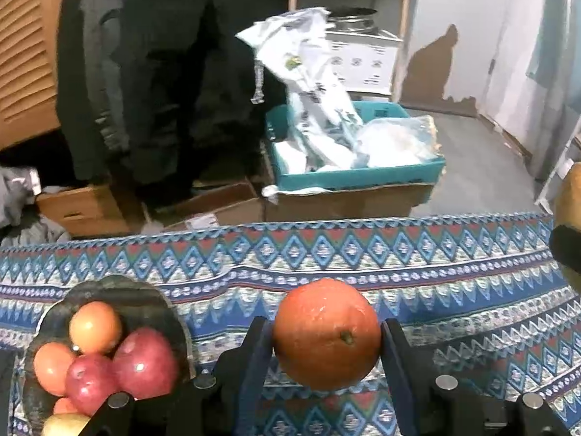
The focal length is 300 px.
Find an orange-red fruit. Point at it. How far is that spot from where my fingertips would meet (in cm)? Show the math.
Where the fingertips would meet: at (322, 324), depth ~ 13.1 cm
Orange-red fruit: at (326, 328), depth ~ 10.4 cm
Forward = object depth - fingertip depth = 10.4 - 13.1 = -2.7 cm
Right of the fingertips ~ 0.1 cm
Down from the fingertips ~ -0.6 cm
Straight-line distance = sqrt(forward**2 + right**2 + down**2) = sqrt((-2.7)**2 + 0.1**2 + (-0.6)**2) = 2.8 cm
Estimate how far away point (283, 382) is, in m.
0.267
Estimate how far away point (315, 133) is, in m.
0.572
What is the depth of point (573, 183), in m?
0.113
